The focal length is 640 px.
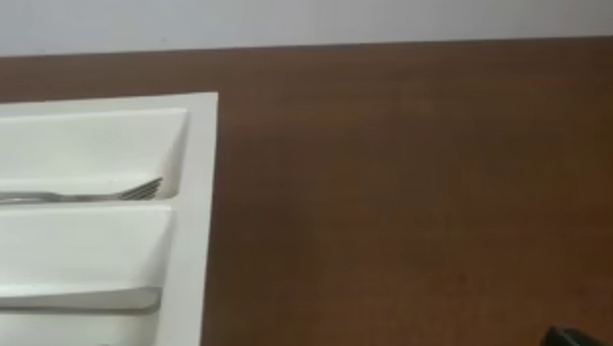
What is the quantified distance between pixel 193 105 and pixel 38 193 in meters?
0.120

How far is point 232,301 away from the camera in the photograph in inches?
13.26

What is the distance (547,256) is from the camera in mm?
370

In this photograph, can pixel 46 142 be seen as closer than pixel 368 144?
Yes

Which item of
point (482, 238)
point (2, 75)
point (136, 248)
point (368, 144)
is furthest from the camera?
point (2, 75)

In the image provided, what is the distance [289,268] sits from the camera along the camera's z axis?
0.359 meters

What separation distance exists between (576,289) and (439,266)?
0.222 feet

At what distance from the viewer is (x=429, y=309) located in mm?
336

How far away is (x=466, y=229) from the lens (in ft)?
1.275

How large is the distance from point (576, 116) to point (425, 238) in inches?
7.57

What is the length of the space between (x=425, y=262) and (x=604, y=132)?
0.199m

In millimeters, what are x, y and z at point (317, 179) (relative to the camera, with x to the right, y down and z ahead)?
(6, 4, 431)

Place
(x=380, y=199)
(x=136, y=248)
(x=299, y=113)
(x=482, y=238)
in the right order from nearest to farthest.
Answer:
(x=136, y=248), (x=482, y=238), (x=380, y=199), (x=299, y=113)

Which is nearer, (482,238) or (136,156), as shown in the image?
(482,238)

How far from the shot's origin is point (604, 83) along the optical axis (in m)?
0.543

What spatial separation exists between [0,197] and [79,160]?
0.058 metres

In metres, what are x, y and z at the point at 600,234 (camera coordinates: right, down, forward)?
(0.164, 0.034, 0.385)

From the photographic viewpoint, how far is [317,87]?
54.3 cm

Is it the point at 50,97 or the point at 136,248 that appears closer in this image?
the point at 136,248

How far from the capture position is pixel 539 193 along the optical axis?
0.419 meters

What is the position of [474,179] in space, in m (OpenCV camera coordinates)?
(0.107, 0.003, 0.431)

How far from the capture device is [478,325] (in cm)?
32.8

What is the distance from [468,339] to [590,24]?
40.8cm
